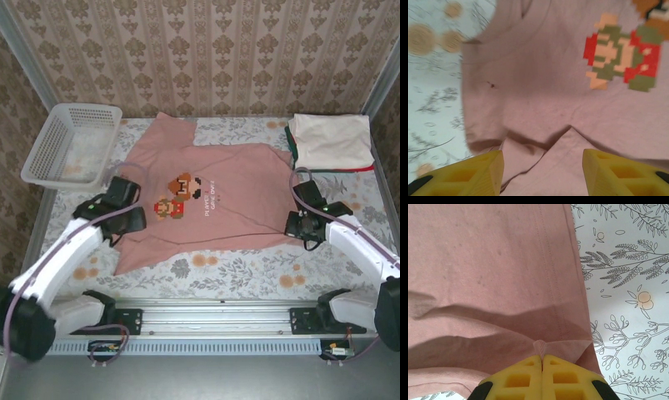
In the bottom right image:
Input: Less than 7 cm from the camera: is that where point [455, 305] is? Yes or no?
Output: no
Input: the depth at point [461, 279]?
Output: about 15.3 cm
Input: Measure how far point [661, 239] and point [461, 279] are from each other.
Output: about 18.4 cm
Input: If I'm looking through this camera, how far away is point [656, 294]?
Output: about 14.0 cm
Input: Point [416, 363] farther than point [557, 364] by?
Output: about 8.3 cm
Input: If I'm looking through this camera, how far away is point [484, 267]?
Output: about 15.0 cm
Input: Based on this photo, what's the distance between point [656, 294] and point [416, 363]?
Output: about 24.2 cm
